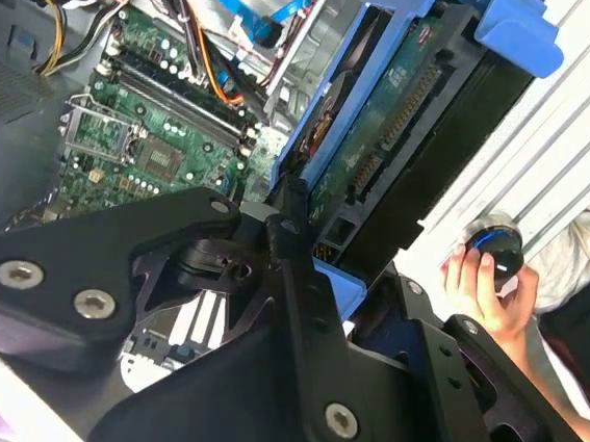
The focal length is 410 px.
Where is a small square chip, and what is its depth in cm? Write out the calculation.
Location: (160, 159)
Edge pixels: (142, 150), (178, 168)
Span in the image = √((178 - 142)² + (168 - 150)²) = 40 px
Actual span ≈ 4.1 cm
Distance from the camera = focal length × actual span / span in the image = 410 × 4.1 / 40 = 42.0 cm
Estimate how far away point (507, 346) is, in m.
0.54
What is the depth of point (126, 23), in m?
0.37
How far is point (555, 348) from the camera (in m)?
0.89
